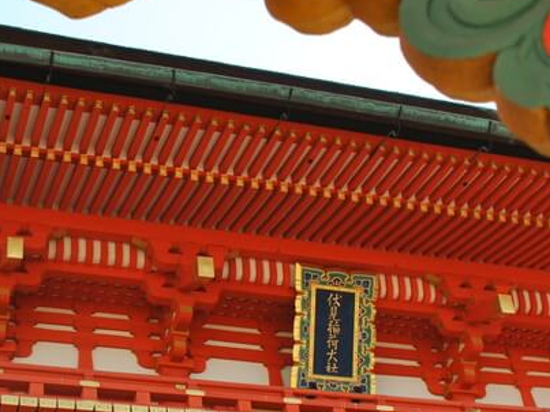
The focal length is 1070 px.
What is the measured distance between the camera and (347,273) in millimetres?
11391

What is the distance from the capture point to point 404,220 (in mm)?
11418

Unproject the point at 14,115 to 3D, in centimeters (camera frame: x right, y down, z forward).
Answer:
(-236, -82, 958)

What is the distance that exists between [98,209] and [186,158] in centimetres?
107

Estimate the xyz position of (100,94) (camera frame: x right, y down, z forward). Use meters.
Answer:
(-1.58, -1.01, 9.68)

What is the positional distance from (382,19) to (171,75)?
7.74 m

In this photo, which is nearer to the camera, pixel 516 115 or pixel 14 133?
pixel 516 115

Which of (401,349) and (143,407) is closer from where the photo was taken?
(143,407)

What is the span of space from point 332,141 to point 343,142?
0.36ft

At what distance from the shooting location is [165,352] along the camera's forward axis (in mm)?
10751

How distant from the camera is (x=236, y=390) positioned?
10.0 metres

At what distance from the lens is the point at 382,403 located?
430 inches

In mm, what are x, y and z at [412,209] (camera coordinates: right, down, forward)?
(1395, 41, 11184)

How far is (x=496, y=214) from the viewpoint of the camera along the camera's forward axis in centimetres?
1136

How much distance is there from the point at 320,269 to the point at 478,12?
947 cm

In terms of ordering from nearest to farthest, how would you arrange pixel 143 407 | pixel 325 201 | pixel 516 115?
pixel 516 115
pixel 143 407
pixel 325 201

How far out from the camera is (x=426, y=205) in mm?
11128

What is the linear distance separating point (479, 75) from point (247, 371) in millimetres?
9483

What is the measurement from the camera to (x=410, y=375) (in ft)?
38.9

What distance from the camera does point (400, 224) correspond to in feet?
37.6

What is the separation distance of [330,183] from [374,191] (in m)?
0.48

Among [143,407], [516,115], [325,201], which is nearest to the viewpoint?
[516,115]

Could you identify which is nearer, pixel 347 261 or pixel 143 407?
pixel 143 407
